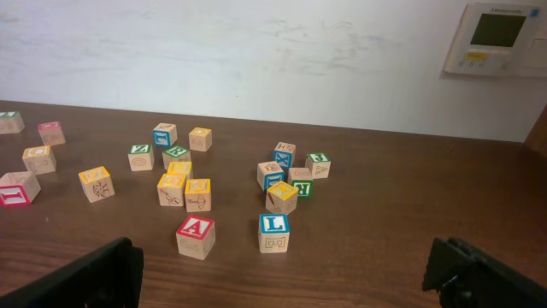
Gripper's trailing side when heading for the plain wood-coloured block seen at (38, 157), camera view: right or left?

right

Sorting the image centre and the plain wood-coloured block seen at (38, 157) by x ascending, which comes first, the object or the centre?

the object

